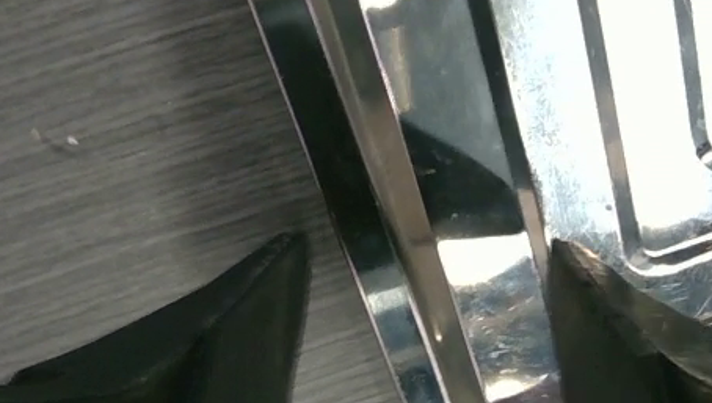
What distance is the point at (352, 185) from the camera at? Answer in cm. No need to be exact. 14 cm.
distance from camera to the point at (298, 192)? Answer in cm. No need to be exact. 15 cm.
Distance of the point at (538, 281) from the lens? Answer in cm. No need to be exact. 16 cm.
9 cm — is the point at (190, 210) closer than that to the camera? No.
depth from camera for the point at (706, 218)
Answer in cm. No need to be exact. 16 cm.
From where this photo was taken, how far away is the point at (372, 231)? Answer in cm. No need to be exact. 14 cm.
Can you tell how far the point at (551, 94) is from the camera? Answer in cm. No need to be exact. 14 cm.
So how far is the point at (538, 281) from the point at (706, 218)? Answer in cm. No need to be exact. 4 cm.
